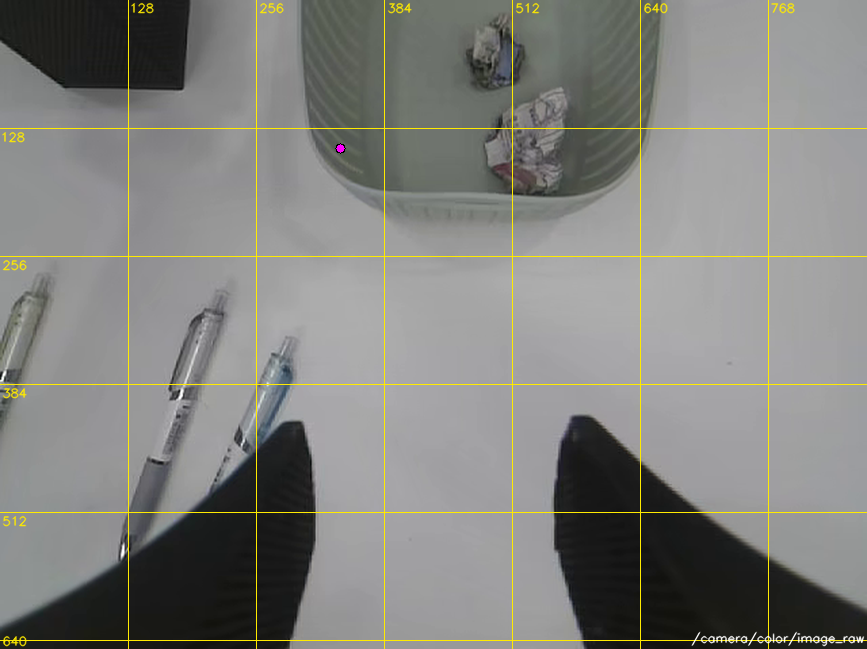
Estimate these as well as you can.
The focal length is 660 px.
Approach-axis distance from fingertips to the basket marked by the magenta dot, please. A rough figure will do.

Approximately 23 cm

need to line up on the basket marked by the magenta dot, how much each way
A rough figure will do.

Left by 4 cm, up by 1 cm

